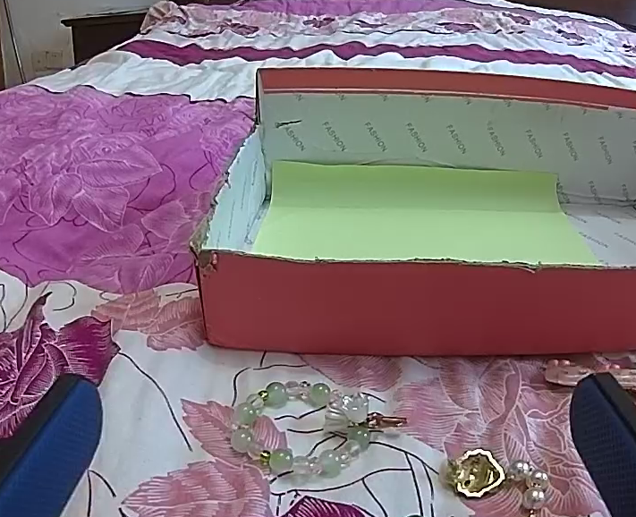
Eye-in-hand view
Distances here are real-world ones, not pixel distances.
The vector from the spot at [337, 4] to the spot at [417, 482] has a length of 1485 millimetres.
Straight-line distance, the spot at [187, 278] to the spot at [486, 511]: 165 millimetres.
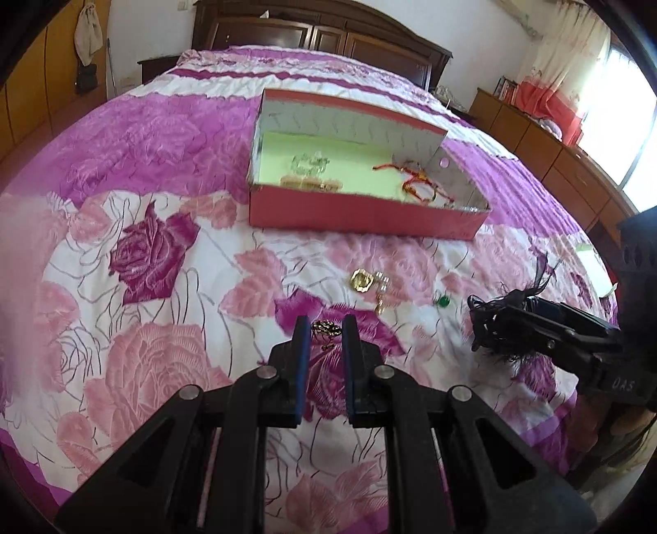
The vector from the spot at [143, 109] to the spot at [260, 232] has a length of 433 millimetres.
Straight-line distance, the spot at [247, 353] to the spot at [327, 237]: 126 millimetres.
